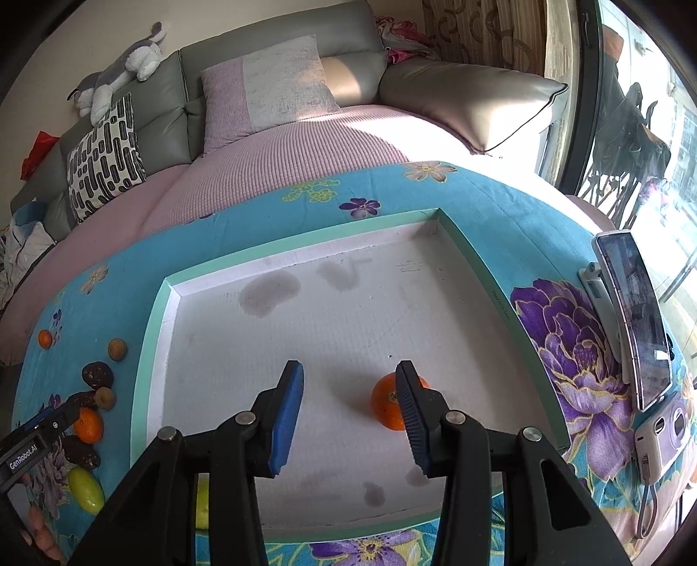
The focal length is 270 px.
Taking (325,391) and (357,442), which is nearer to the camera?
(357,442)

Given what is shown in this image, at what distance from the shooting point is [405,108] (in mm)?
606

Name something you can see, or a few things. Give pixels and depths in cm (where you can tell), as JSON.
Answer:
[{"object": "small orange", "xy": [386, 407], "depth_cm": 13.9}, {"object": "stand", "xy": [601, 303]}, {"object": "tray", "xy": [305, 237], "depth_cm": 24.2}]

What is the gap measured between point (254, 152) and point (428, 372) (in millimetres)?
547

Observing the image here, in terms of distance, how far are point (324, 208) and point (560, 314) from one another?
283mm

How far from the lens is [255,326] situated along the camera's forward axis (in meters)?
0.219

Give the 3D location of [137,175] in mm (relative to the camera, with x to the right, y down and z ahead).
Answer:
(-711, -421, 622)

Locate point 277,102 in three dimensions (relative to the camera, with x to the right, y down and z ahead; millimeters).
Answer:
(-190, -540, 565)

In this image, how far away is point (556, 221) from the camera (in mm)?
247

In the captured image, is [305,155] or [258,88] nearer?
[305,155]

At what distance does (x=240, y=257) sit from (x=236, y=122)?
596 millimetres

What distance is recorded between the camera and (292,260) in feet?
0.831

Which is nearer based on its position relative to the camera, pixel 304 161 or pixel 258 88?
pixel 304 161

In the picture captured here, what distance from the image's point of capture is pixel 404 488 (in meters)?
0.131

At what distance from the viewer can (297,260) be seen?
0.254m

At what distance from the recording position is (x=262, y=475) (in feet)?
0.207

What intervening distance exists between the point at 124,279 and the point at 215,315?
9.29 inches

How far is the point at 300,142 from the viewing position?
468mm
